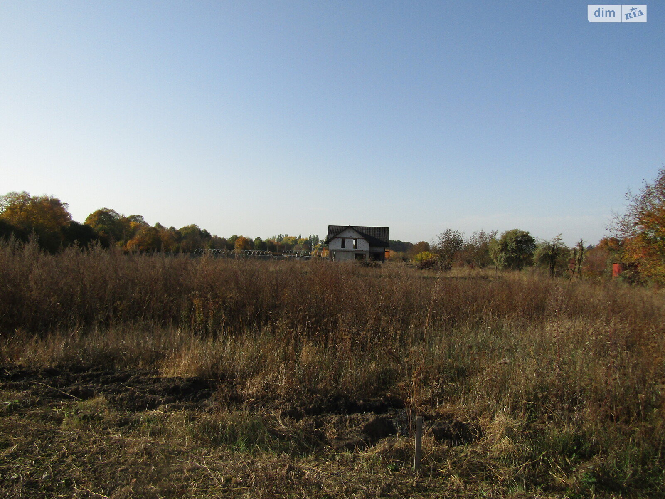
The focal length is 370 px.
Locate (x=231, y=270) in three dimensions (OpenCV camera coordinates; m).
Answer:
(-2.41, 0.49, 8.88)

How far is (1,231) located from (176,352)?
25209mm

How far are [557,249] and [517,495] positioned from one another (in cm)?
2165

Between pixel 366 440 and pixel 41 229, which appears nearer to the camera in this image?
pixel 366 440

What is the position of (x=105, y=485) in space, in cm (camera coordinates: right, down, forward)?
(-166, 173, 272)

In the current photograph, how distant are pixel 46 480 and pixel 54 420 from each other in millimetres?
1143

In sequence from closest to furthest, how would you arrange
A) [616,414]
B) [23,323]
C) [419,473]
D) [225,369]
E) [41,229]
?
1. [419,473]
2. [616,414]
3. [225,369]
4. [23,323]
5. [41,229]

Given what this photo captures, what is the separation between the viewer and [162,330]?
7078mm

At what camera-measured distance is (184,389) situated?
178 inches

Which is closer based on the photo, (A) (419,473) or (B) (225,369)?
(A) (419,473)

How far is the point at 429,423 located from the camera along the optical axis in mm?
3773

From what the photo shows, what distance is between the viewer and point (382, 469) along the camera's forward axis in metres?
3.06

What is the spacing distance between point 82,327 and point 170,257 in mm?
3876

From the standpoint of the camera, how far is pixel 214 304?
7457 mm

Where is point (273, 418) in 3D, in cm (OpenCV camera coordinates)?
(-61, 177, 387)

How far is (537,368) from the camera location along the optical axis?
14.1ft

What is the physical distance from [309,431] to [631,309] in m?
8.09

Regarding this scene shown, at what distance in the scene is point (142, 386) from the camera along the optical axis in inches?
179

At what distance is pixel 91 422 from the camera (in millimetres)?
3646

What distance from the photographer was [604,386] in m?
3.98

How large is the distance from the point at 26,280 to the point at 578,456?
933 cm

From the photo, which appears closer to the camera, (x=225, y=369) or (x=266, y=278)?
(x=225, y=369)

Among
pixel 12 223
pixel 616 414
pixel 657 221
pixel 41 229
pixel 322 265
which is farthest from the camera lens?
pixel 41 229
